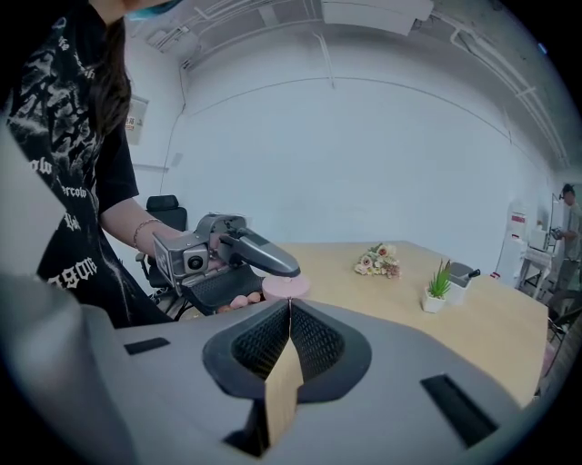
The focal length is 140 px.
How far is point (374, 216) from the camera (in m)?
0.95
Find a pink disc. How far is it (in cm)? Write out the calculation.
Pixel: (285, 287)
Edge pixels: (262, 288), (309, 284)
Size in pixels = sqrt((309 - 262)**2 + (288 - 284)**2) = 47 px
Real size ~ 4.8 cm
Distance from the camera = focal length * real size / size in pixels = 140 * 4.8 / 47 = 14.3 cm
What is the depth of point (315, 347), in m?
0.08
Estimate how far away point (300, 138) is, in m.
0.97
